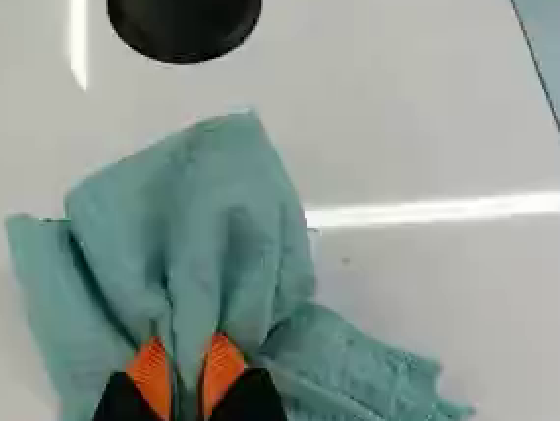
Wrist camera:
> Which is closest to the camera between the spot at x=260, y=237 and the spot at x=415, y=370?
spot at x=260, y=237
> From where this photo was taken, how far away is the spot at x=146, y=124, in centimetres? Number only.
25.0
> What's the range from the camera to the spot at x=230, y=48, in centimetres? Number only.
27.8
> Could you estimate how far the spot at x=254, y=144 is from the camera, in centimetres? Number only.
17.8
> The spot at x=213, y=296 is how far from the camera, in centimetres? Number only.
15.1
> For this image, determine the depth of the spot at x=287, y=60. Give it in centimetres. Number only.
28.2
